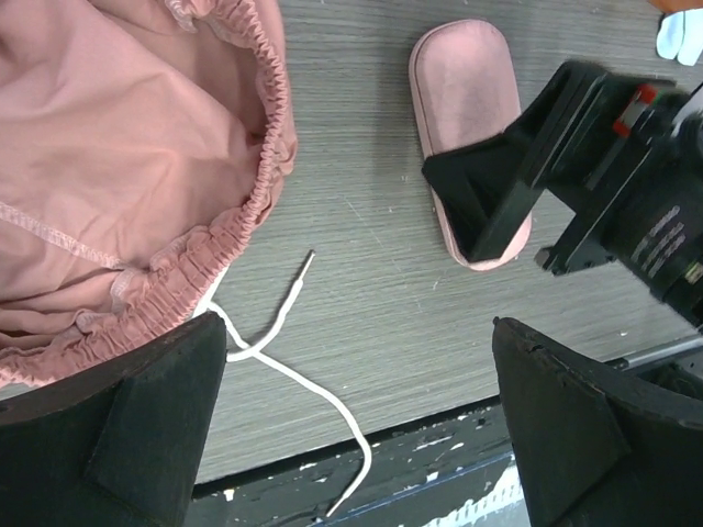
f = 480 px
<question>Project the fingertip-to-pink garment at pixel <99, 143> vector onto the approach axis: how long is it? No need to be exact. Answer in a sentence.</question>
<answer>Along the gripper's pointing direction, the pink garment at pixel <99, 143> lies ahead of the fingertips by 11 centimeters.</answer>
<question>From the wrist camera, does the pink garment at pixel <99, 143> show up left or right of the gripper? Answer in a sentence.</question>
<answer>With the gripper as reference, the pink garment at pixel <99, 143> sits to the left.</answer>
